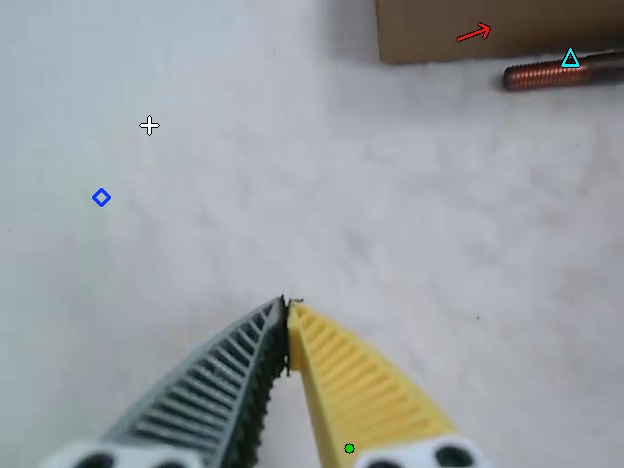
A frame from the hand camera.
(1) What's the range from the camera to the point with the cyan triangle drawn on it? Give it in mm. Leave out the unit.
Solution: 202
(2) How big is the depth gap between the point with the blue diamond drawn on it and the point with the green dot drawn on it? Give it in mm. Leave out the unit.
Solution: 178
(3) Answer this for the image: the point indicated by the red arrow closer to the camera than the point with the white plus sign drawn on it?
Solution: Yep
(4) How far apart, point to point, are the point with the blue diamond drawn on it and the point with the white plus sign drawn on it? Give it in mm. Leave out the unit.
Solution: 52
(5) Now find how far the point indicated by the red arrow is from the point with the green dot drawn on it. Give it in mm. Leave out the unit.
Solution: 185
